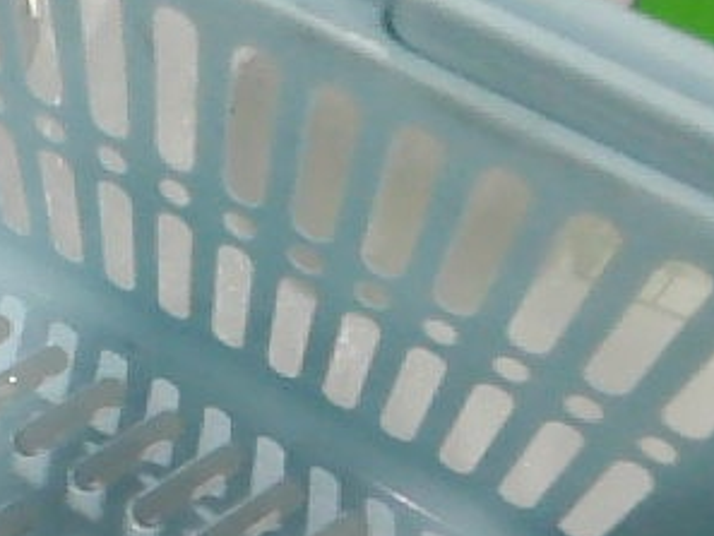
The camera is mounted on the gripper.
Pixel column 292, row 246 is how far from the camera (centimetres)? Answer: 29.2
Can you tell how far pixel column 638, row 481 is from the camera (centimetres)? Answer: 30.4
how far past pixel column 525, row 10 is pixel column 626, row 534, depth-wise
[centimetres] Answer: 10.2
Please report the distance between the lens and pixel column 482, row 534. [centimetres] Answer: 35.3
How far away does pixel column 152, row 481 sit from the point where this was shot (centimetres)? Answer: 35.2
If I'm looking through this camera, how far away is pixel column 171, row 87 (centimetres)? Answer: 26.8
What is the Euclidean distance between pixel column 638, row 481 and pixel column 626, row 534 (centimetres)? Answer: 1.9
If I drew a straight line from pixel column 152, row 481 to pixel column 292, row 246, how long would it be (centimetres)? Answer: 10.3
